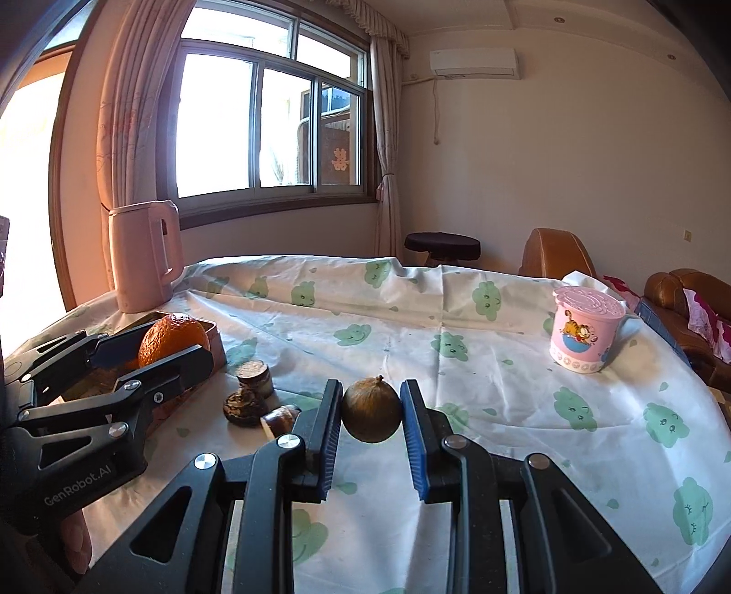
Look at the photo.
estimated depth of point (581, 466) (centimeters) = 15.3
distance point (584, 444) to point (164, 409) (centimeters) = 38.3
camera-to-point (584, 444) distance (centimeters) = 17.2
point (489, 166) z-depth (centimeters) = 197.2
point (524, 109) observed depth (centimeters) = 158.9
